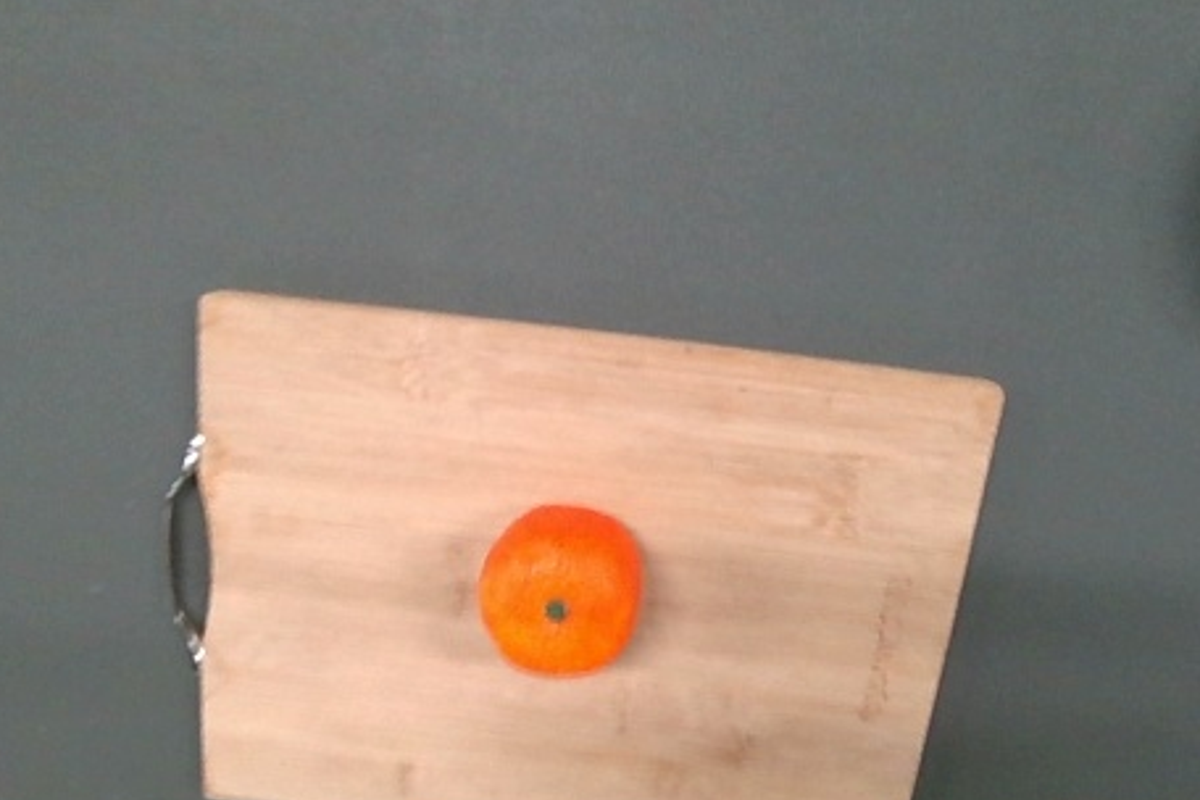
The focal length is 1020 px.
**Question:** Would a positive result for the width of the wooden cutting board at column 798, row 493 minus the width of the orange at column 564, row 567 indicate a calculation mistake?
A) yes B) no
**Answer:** B

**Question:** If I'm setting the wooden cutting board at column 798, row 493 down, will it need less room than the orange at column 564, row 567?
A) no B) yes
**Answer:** A

